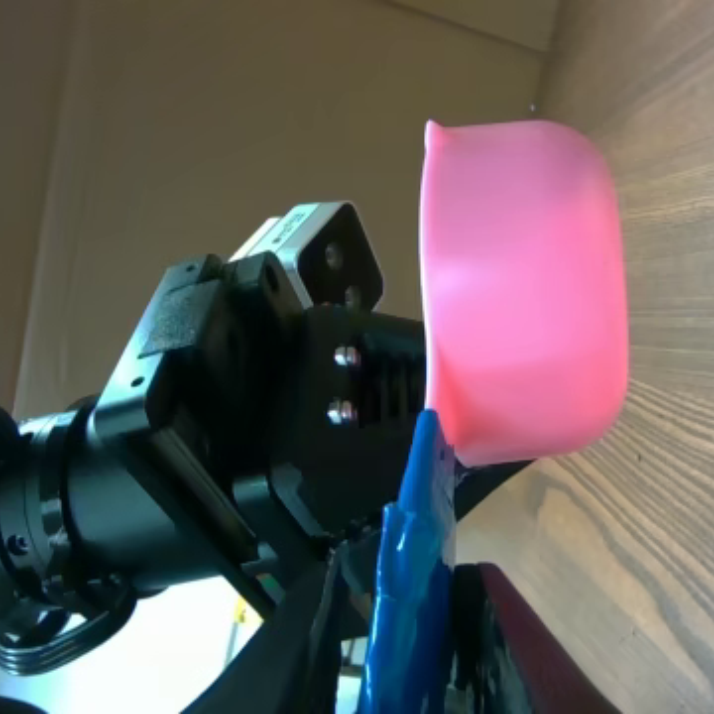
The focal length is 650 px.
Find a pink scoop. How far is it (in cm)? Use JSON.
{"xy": [524, 304], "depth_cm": 11.1}
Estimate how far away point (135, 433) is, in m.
0.128
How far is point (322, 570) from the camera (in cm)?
8.6
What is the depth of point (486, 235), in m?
0.113
